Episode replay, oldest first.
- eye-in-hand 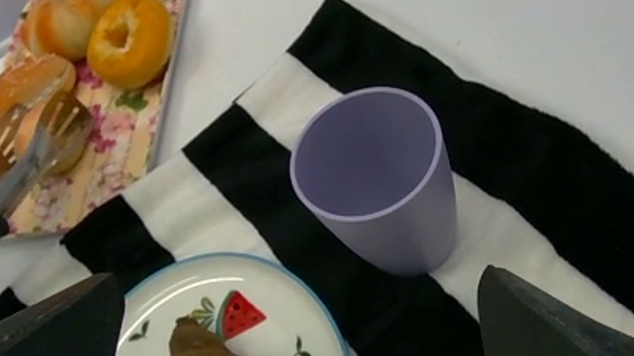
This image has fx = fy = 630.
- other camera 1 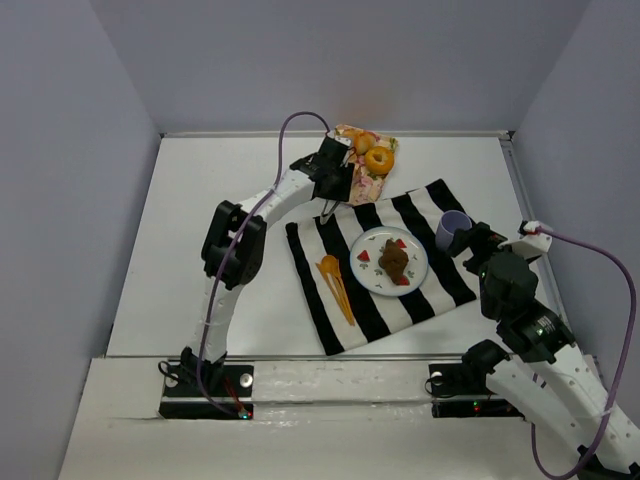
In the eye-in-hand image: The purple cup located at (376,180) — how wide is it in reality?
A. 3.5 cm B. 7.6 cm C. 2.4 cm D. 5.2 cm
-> B
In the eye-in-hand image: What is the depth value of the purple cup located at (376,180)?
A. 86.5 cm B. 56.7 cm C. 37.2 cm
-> C
